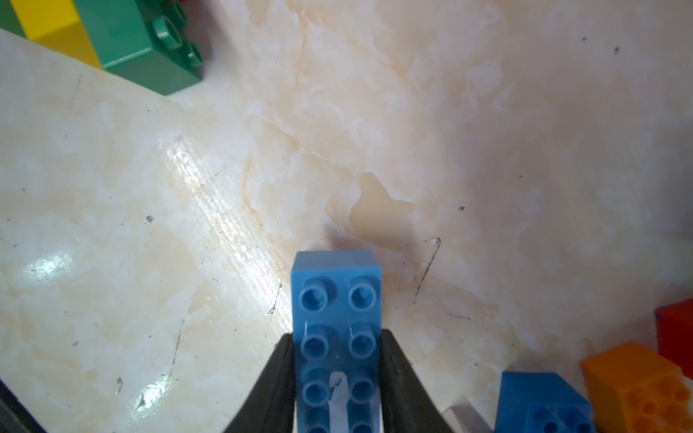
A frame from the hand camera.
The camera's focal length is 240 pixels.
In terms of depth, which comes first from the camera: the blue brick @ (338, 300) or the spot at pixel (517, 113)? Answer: blue brick @ (338, 300)
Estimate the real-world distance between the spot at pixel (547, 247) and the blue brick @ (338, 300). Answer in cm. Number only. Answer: 12.0
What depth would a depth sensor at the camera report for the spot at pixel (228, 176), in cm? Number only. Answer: 11.9
